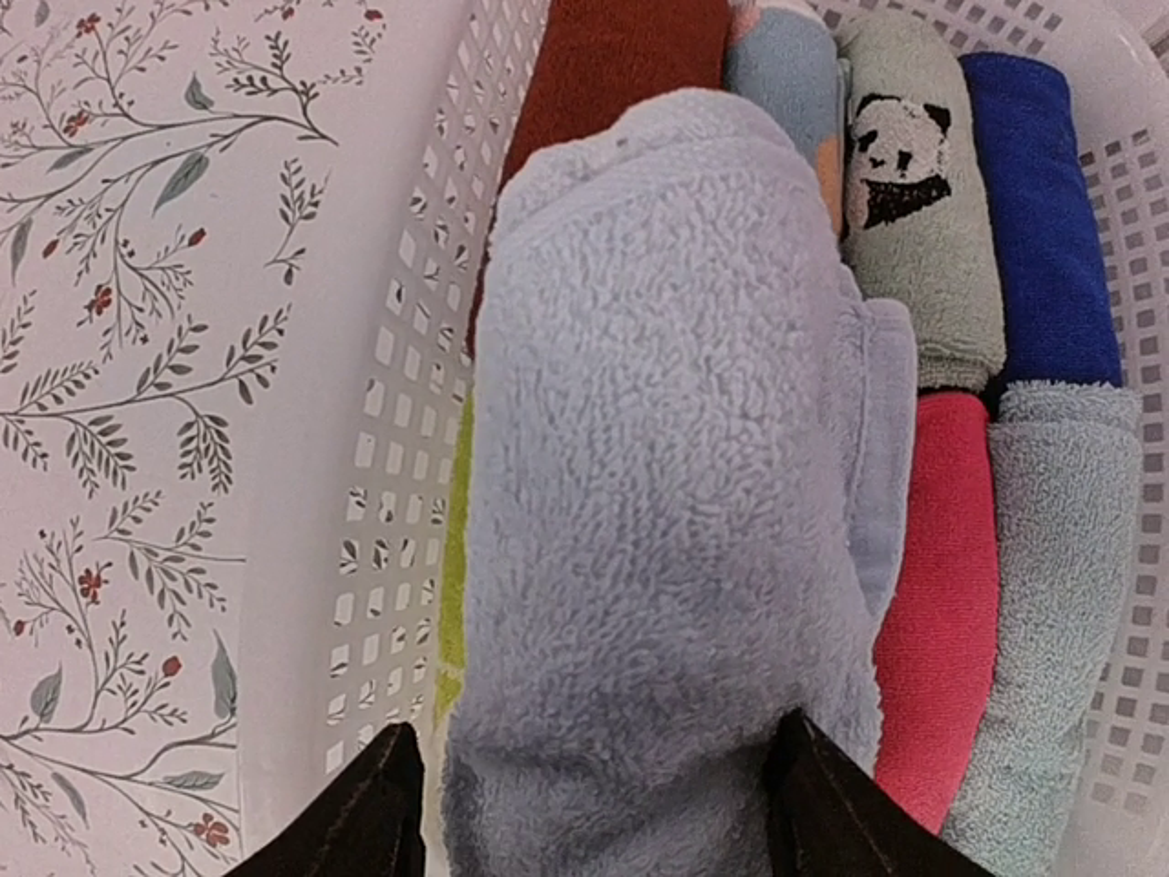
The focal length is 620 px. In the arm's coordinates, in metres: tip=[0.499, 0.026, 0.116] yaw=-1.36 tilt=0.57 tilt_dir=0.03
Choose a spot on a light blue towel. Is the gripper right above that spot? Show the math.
Light blue towel: pixel (671, 479)
Spot straight below the gripper: (595, 753)
Offset right in the picture ≈ 0.009 m
Offset up in the picture ≈ 0.044 m
Picture right, in the arm's axes = (cos(yaw), sin(yaw)) = (cos(-1.36), sin(-1.36)) = (0.209, -0.978)
Picture up, in the arm's axes = (-sin(yaw), cos(yaw)) = (0.978, 0.209)
Move = offset right × picture right + offset up × picture up = 0.009 × (0.209, -0.978) + 0.044 × (0.978, 0.209) = (0.045, 0.000) m
Goal = tip + move = (0.499, 0.026) + (0.045, 0.000) = (0.544, 0.026) m
Length of the move = √(0.045² + 0.000²) = 0.045 m
Lined up (within 0.02 m)? 0.045 ≥ 0.02, so no
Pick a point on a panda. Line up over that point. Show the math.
Panda: pixel (899, 147)
Spot straight below the gripper: (595, 753)
Offset right in the picture ≈ 0.105 m
Offset up in the picture ≈ 0.148 m
Picture right, in the arm's axes = (cos(yaw), sin(yaw)) = (cos(-1.36), sin(-1.36)) = (0.209, -0.978)
Picture up, in the arm's axes = (-sin(yaw), cos(yaw)) = (0.978, 0.209)
Move = offset right × picture right + offset up × picture up = 0.105 × (0.209, -0.978) + 0.148 × (0.978, 0.209) = (0.167, -0.072) m
Goal = tip + move = (0.499, 0.026) + (0.167, -0.072) = (0.666, -0.046) m
Length of the move = √(0.167² + (-0.072)²) = 0.182 m
Already lined up (within 0.02 m)? 0.182 ≥ 0.02, so no
